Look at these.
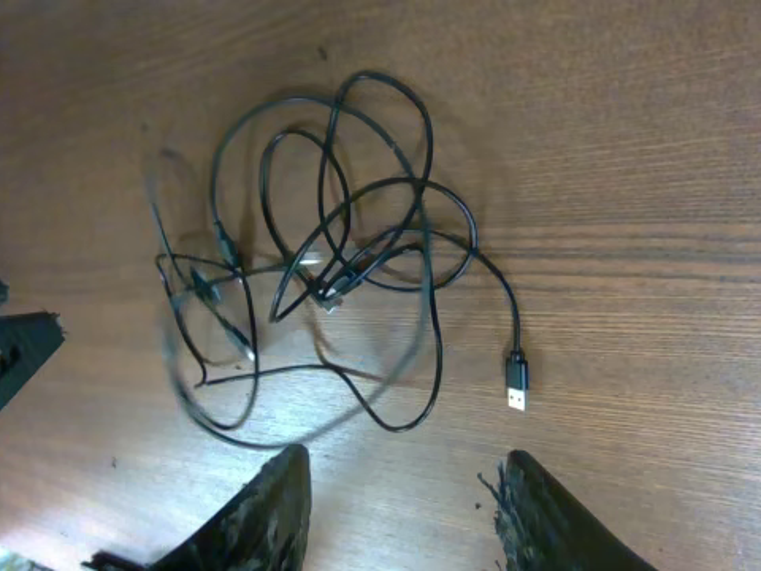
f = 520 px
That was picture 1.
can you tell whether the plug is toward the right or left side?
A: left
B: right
B
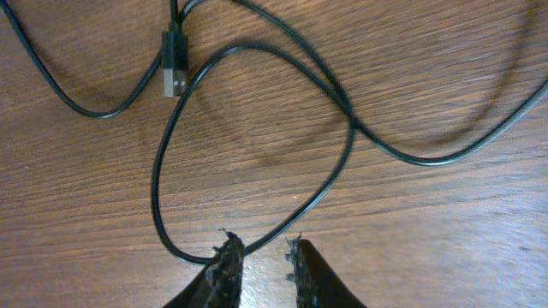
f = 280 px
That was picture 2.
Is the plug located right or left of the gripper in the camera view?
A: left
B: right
A
